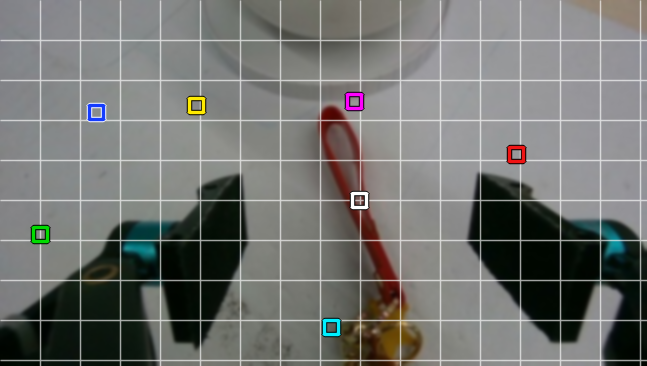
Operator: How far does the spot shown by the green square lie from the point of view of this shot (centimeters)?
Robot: 17.5
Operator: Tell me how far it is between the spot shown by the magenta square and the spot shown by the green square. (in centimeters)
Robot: 18.8
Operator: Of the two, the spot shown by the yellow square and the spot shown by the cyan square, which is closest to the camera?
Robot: spot shown by the cyan square
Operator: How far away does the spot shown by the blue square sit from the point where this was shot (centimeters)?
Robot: 20.3
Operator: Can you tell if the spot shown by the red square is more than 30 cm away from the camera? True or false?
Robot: False
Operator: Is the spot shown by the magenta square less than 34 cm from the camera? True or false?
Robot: True
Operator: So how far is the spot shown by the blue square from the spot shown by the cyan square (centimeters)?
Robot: 18.8
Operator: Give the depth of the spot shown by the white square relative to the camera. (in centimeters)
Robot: 17.9
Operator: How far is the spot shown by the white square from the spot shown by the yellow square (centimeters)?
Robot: 11.5
